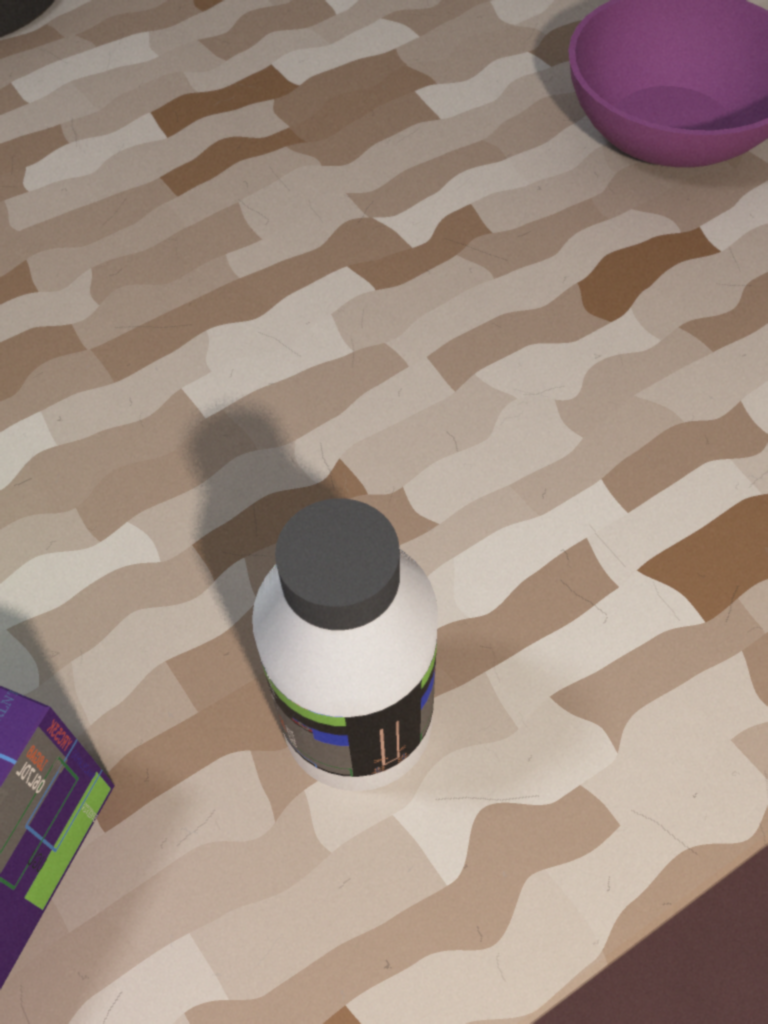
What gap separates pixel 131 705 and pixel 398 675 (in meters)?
0.123

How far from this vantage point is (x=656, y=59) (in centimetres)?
50.3

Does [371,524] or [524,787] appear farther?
[524,787]

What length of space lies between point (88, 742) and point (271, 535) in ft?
0.317

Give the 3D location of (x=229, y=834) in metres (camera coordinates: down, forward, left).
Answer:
(0.101, 0.320, 0.048)

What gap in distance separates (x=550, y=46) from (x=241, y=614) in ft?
1.164

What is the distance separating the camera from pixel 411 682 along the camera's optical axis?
26.9 cm

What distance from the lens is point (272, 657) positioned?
10.39 inches

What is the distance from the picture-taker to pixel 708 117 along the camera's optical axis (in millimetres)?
492

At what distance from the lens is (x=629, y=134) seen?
0.445m

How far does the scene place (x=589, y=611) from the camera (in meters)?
0.358

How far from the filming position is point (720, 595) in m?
0.360

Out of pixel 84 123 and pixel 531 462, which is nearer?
pixel 531 462

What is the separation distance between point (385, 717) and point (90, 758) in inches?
3.68

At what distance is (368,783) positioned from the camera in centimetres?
32.0

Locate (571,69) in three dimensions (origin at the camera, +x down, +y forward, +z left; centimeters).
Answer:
(-20.0, 45.9, -8.5)

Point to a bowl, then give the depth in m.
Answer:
(674,78), 0.504 m

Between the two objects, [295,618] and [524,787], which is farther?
[524,787]
